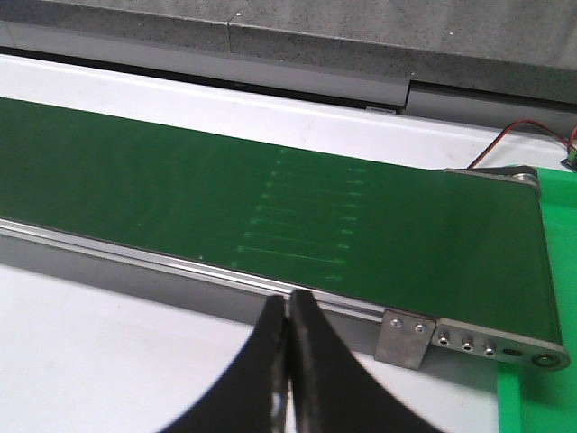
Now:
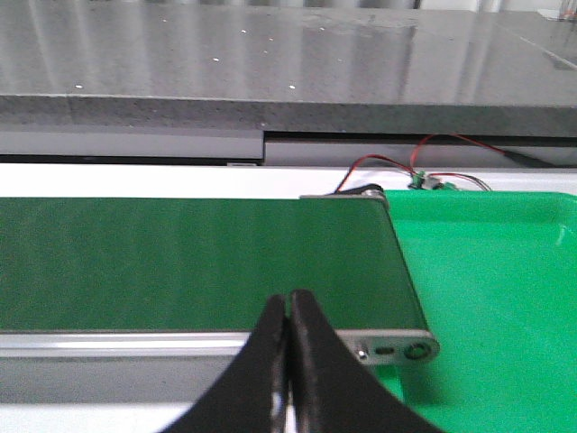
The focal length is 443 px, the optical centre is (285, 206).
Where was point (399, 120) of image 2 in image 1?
[571, 87]
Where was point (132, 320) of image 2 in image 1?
[281, 269]
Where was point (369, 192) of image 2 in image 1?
[521, 176]
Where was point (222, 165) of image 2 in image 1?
[361, 108]
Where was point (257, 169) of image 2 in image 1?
[396, 118]
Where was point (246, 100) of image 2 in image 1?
[401, 46]
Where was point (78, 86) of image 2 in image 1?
[238, 13]
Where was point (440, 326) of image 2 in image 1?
[565, 325]
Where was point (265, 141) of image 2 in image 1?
[410, 88]
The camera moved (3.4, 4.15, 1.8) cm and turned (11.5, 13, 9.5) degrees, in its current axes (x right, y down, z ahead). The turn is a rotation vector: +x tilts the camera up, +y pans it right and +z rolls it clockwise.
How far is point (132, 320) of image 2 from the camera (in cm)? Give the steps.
Match in image 1: (281, 269)
Lens distortion: small
Corrected for the turn = (281, 269) rotated by (-11.5, -13, -9.5) degrees = (195, 375)
Shift in x = 195 - 132 = 63 px
Pixels from centre = 195 - 285 = -90 px
Depth = (focal length * move right - pixels from centre * move ahead) / shift = (443 * 3.4 - (-90) * 1.8) / 63 = (1506.2 - (-162)) / 63 = 1668.2 / 63 = 26.5 cm
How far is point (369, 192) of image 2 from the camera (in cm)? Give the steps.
Match in image 1: (521, 176)
Lens distortion: small
Corrected for the turn = (521, 176) rotated by (-11.5, -13, -9.5) degrees = (404, 237)
Shift in y = 237 - 192 = 45 px
Pixels from centre = 237 - 206 = 31 px
Depth = (focal length * move down - pixels from centre * move ahead) / shift = (443 * 4.15 - 31 * 1.8) / 45 = (1838.45 - 55.8) / 45 = 1782.65 / 45 = 39.6 cm
